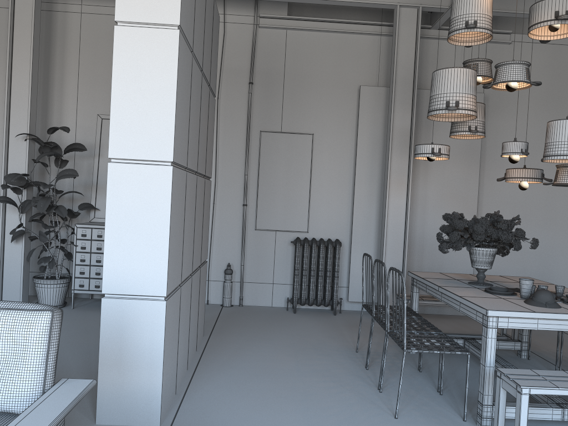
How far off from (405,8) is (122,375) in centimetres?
522

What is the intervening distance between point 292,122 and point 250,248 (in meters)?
1.79

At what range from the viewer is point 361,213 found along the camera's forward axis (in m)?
6.49

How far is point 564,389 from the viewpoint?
269 centimetres

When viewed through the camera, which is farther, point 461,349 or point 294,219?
point 294,219

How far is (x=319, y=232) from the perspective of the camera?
6.65 metres

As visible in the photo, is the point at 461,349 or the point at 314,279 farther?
the point at 314,279

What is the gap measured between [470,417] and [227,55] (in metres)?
5.15

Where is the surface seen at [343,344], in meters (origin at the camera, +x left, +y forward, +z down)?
(-0.61, 5.02, 1.34)

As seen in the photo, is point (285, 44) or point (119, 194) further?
point (285, 44)

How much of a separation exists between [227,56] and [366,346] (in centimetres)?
410

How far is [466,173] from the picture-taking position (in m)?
6.52

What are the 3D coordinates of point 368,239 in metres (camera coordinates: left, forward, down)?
(-1.12, 6.50, 0.36)

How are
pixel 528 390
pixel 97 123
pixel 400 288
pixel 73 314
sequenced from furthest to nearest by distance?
pixel 97 123 → pixel 400 288 → pixel 73 314 → pixel 528 390

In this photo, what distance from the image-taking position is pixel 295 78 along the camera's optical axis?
6.59m

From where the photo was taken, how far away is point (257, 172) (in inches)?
260

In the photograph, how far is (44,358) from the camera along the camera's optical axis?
2.02 m

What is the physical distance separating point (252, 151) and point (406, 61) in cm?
226

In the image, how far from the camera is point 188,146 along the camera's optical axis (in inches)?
138

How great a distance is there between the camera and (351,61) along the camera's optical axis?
661cm

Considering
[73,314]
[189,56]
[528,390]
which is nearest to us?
[528,390]

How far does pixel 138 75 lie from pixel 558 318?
9.97ft

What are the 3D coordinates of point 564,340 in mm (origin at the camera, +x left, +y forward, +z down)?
(-3219, 5647, 1468)
